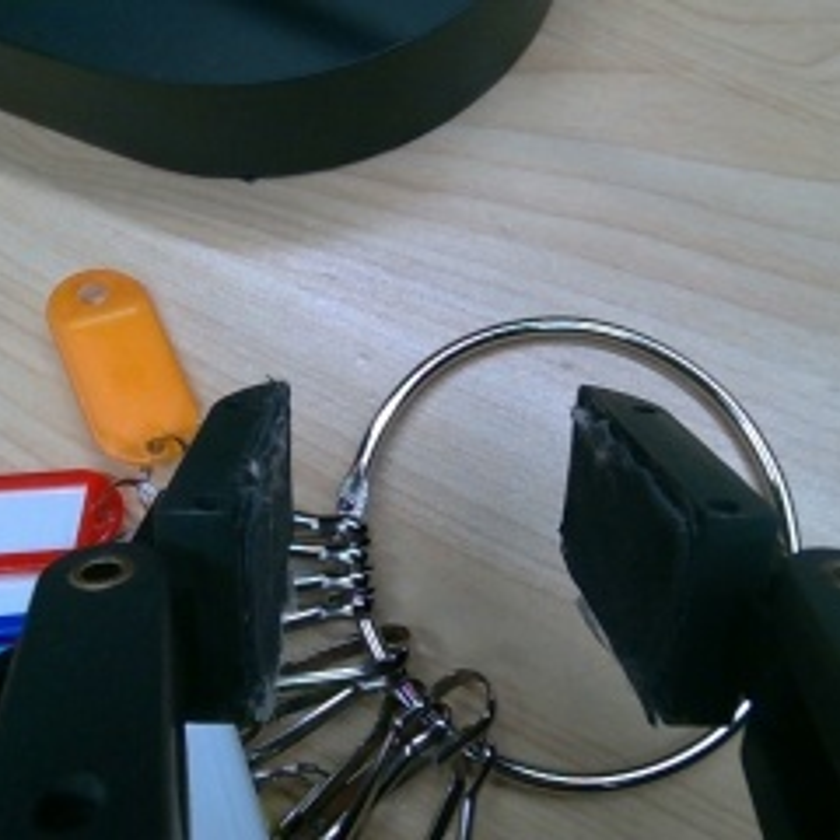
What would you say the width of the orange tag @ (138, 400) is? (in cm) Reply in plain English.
The width of the orange tag @ (138, 400) is 2.0 cm.
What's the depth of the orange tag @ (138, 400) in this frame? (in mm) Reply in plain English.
The orange tag @ (138, 400) is at a depth of 154 mm.
